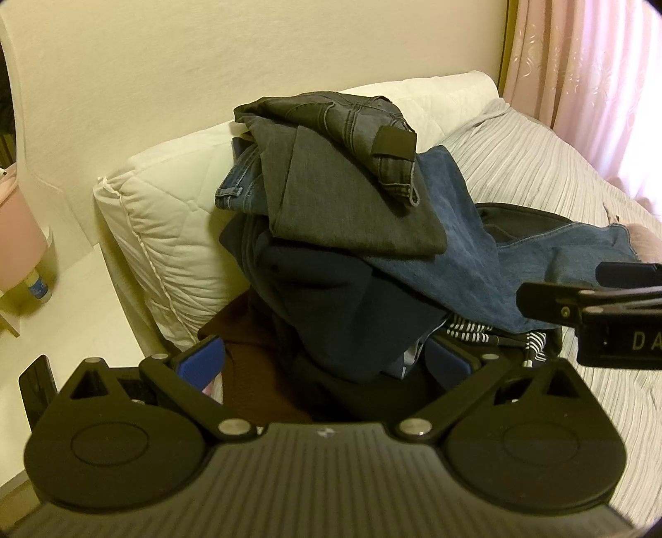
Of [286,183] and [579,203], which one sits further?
[579,203]

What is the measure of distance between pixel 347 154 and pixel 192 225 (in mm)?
257

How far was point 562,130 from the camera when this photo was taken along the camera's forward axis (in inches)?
45.31

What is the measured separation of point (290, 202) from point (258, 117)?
0.21 meters

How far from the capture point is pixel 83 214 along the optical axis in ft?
1.39

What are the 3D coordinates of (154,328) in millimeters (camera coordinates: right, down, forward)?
(-418, 139, 643)

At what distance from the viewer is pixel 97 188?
0.41 metres

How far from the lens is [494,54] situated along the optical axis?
3.593 feet

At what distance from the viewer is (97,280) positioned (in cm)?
42.9

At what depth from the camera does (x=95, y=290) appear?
1.363 ft

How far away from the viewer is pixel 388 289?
0.34 meters

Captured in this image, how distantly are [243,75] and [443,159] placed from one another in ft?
1.35

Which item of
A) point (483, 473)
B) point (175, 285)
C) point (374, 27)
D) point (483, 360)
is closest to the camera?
point (483, 473)

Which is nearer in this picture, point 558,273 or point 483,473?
point 483,473

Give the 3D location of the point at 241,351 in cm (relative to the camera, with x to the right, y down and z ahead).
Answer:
(-13.3, 12.3, 44.2)

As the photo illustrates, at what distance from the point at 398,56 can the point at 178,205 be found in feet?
2.48

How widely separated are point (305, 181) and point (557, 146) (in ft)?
3.18

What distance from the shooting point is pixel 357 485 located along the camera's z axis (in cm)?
4.6

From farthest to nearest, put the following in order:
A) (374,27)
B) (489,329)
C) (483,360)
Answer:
(374,27)
(489,329)
(483,360)

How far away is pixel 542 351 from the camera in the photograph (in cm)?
38.6

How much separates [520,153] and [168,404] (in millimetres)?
923

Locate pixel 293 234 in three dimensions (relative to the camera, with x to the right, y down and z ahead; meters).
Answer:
(-0.033, -0.034, 0.288)

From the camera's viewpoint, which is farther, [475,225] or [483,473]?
[475,225]
